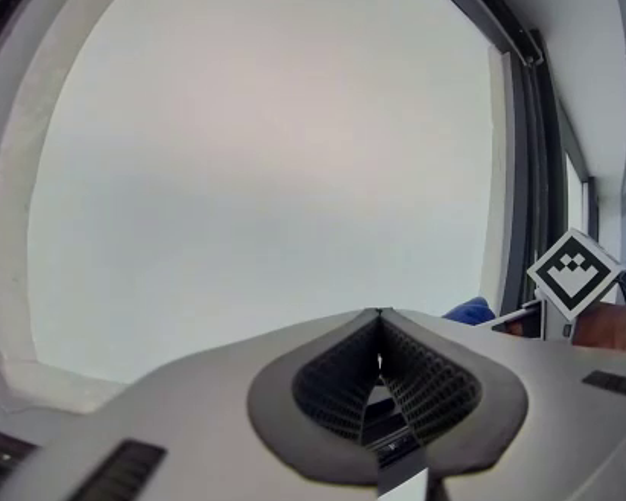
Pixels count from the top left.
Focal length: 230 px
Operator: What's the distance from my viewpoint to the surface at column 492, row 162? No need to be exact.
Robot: About 354 millimeters.
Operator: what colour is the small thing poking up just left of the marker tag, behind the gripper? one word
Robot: blue
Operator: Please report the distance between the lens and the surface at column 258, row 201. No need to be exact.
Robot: About 218 millimeters.
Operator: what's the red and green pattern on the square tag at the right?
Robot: It's black and white, not red and green
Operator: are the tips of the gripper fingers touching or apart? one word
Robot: touching
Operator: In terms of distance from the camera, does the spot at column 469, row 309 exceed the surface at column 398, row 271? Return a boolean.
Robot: False
